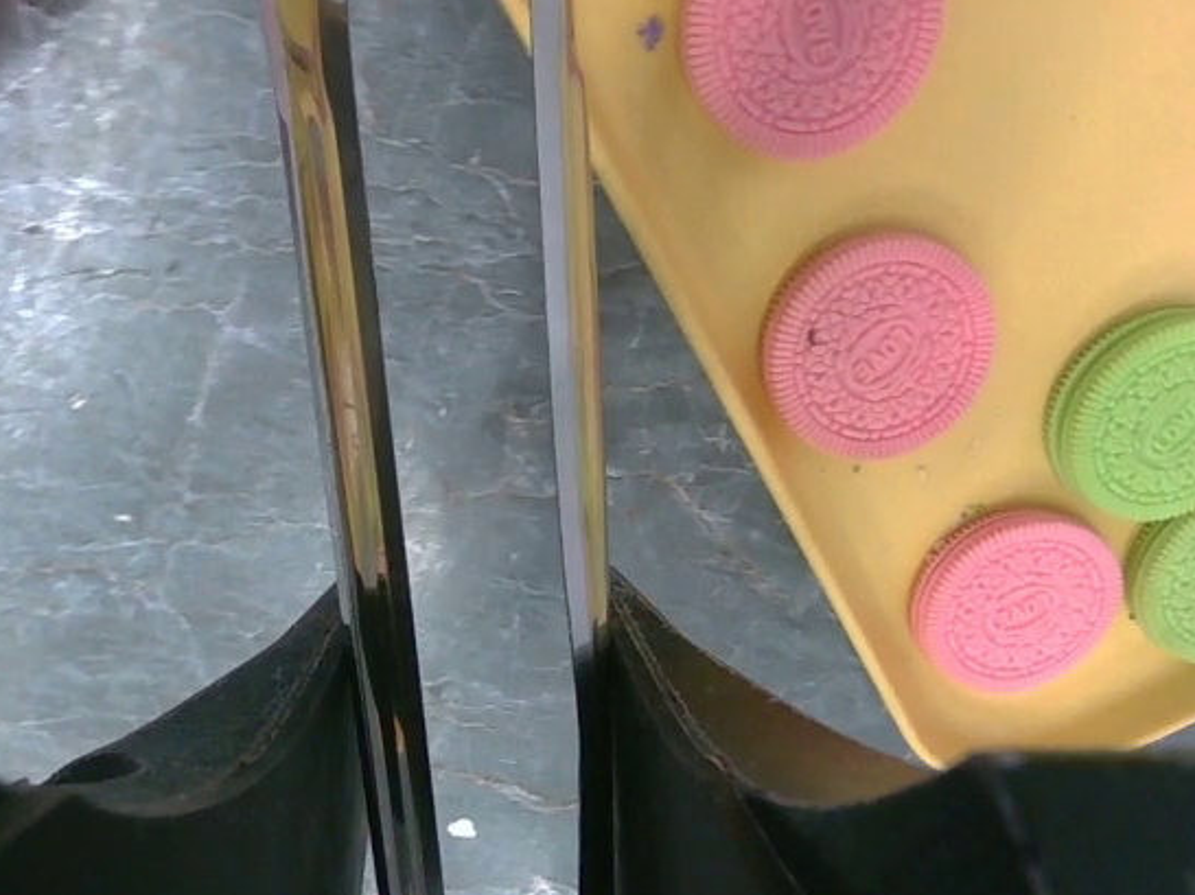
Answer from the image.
Of the pink macaron located at [1018, 598] and the yellow tray, the one farther from the camera is the pink macaron.
To fit around the pink macaron located at [1018, 598], the fingers should spread 0.043 m.
